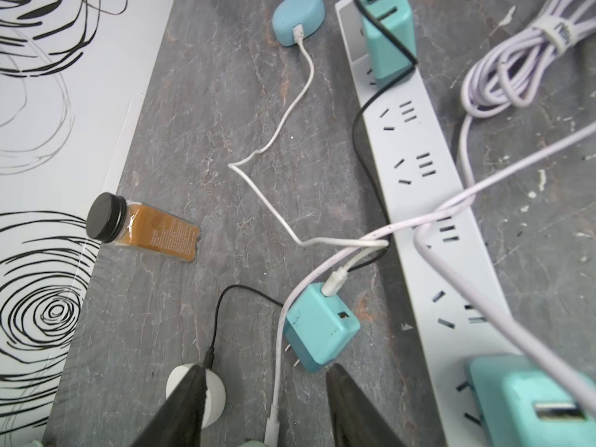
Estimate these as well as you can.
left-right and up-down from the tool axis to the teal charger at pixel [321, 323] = right by 4 cm, down by 5 cm
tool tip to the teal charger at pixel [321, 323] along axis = 6 cm
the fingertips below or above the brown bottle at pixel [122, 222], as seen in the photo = below
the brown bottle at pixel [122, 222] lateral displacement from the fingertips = left by 13 cm
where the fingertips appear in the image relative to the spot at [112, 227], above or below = below
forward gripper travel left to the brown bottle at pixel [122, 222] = 14 cm
